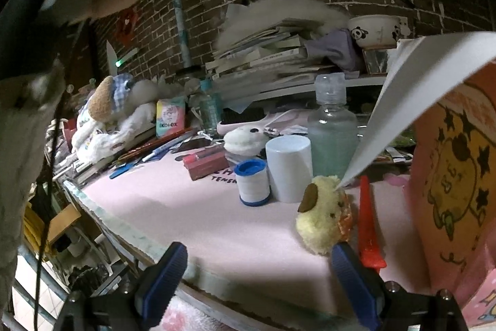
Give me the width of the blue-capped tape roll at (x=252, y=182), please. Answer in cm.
2.8 cm
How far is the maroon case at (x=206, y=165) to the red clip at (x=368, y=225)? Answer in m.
0.196 m
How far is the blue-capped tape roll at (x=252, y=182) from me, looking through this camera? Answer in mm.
179 mm
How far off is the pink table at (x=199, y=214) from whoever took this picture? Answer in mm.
196 mm
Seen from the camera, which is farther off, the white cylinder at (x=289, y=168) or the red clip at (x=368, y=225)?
the white cylinder
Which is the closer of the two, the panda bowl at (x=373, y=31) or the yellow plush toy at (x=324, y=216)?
the yellow plush toy
